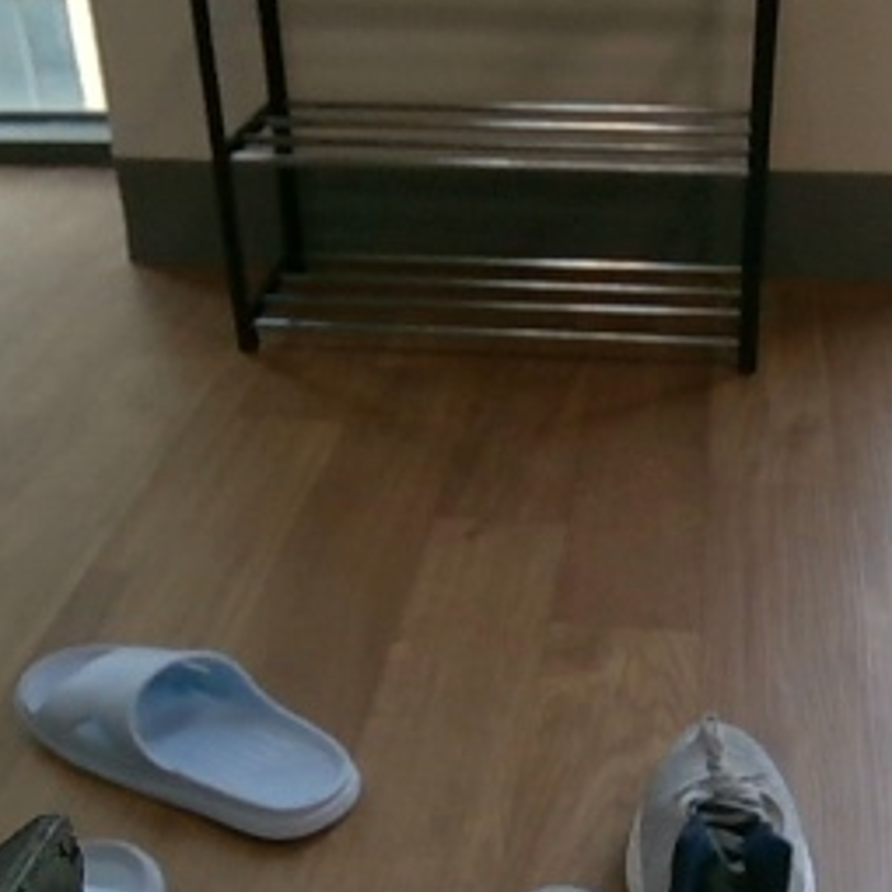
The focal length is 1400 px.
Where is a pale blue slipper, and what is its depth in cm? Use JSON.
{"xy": [176, 725], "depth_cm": 83.1}
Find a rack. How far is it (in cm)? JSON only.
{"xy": [690, 299], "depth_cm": 145.3}
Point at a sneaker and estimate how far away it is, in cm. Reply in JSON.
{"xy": [722, 883], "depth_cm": 62.6}
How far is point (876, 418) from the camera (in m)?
1.24
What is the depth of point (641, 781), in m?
0.84
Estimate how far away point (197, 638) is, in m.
0.97
